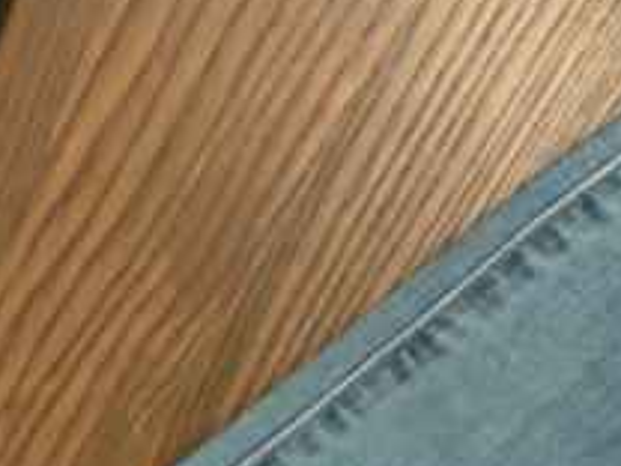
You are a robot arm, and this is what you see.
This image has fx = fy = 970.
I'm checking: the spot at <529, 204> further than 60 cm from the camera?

no

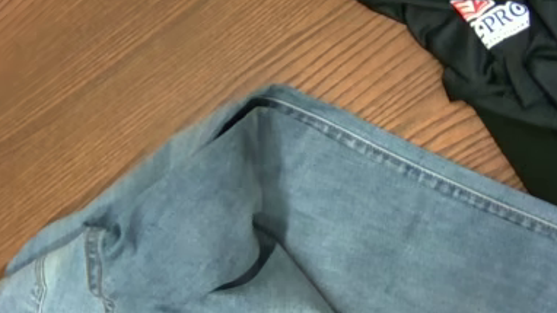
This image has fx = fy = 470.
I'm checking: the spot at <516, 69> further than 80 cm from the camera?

no

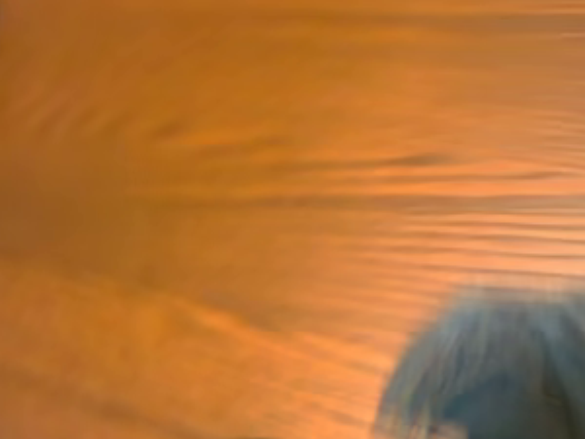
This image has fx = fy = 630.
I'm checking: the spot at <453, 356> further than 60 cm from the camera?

no

